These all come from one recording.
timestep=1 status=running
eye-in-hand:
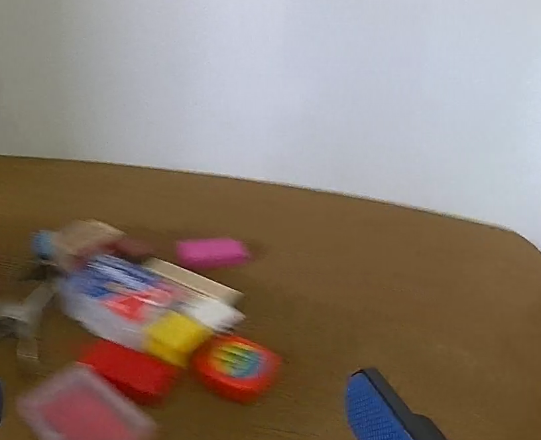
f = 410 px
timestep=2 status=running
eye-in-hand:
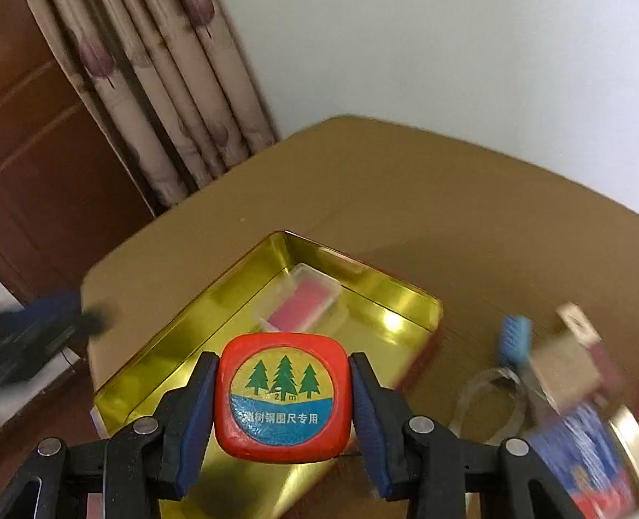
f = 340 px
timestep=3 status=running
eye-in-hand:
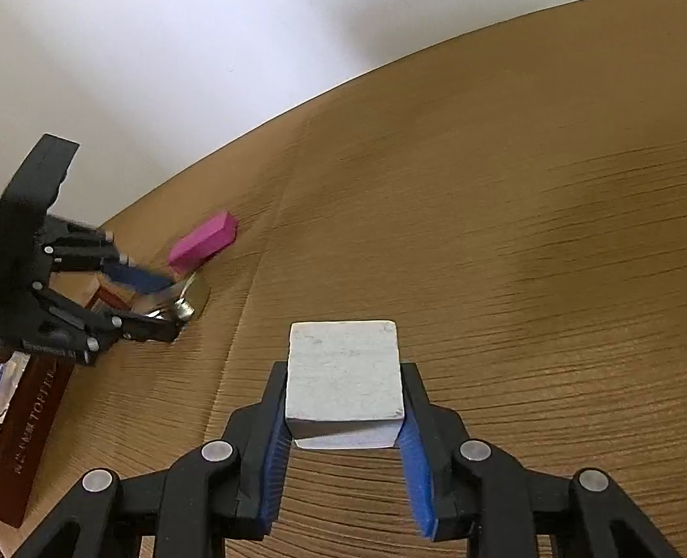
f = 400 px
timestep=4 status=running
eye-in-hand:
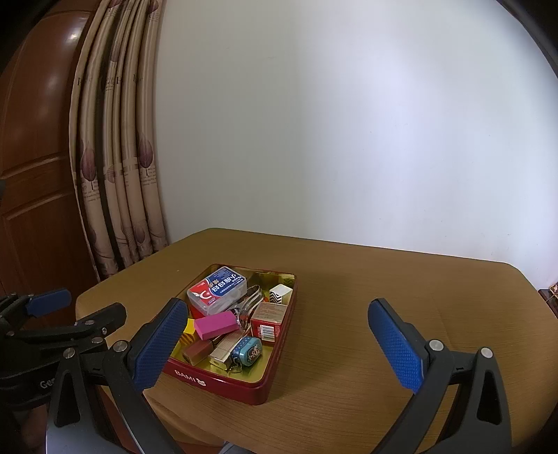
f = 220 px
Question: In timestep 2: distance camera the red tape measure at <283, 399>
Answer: 9.6 cm

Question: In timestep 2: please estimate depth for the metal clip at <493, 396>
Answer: 20.8 cm

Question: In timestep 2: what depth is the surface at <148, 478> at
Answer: 5.5 cm

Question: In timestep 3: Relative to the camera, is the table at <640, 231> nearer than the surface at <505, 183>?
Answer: yes

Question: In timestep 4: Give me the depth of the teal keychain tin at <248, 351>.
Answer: 24.7 cm

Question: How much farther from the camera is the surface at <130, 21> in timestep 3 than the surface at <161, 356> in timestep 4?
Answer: 32.4 cm

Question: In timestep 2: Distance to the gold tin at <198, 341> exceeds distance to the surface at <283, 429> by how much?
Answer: 20.7 cm

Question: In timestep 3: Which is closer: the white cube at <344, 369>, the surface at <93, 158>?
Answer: the white cube at <344, 369>

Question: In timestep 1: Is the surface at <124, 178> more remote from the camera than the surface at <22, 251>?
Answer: yes

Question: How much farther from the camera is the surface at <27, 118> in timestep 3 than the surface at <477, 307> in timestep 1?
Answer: 17.7 cm

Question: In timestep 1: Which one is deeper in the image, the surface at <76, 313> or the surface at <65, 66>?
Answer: the surface at <65, 66>

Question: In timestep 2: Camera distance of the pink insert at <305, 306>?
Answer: 30.3 cm

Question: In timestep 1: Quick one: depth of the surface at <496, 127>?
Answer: 54.0 cm

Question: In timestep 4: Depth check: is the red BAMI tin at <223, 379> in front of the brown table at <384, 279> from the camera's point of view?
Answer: yes

